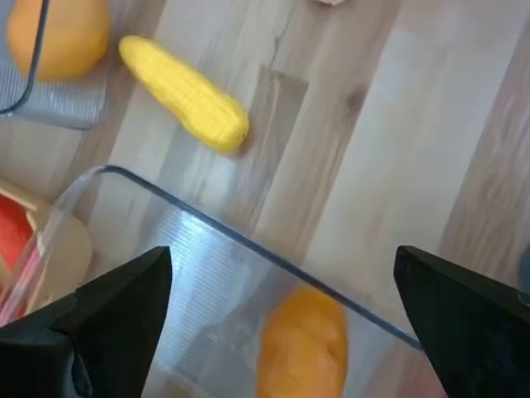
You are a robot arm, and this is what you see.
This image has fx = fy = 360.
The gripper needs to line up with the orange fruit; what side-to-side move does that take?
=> Right by 2.1 cm.
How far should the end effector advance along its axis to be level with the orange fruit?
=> Approximately 7.4 cm.
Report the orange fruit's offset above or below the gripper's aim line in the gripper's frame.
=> Down by 9.5 cm.
